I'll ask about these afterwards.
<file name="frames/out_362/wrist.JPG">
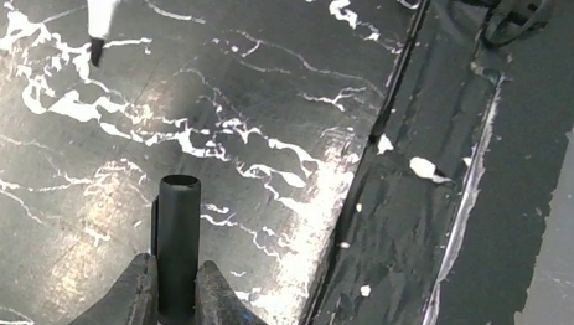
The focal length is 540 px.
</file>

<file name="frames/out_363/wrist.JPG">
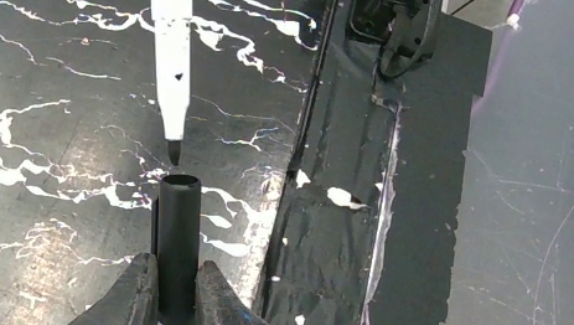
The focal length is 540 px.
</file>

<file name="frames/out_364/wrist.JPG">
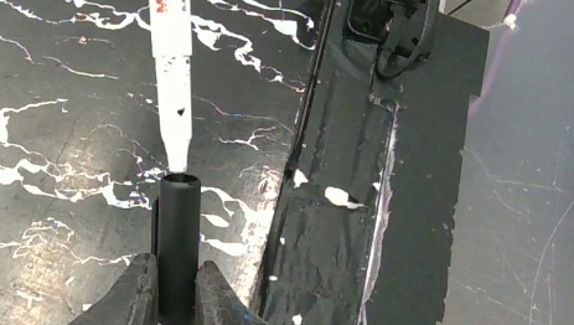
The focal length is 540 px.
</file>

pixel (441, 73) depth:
17.6 inches
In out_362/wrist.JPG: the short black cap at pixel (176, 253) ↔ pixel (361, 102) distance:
10.1 inches
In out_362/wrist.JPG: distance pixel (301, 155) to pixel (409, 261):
3.7 inches
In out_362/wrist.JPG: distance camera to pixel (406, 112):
15.0 inches
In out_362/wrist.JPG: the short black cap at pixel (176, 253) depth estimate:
5.4 inches
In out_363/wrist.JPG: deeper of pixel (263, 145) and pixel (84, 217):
pixel (263, 145)
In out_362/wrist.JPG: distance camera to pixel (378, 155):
14.5 inches
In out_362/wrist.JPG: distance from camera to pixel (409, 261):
13.8 inches
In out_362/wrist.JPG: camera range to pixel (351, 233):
13.7 inches
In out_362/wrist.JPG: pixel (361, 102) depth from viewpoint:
14.7 inches
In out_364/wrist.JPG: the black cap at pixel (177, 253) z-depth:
5.3 inches
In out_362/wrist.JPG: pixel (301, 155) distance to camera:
13.9 inches
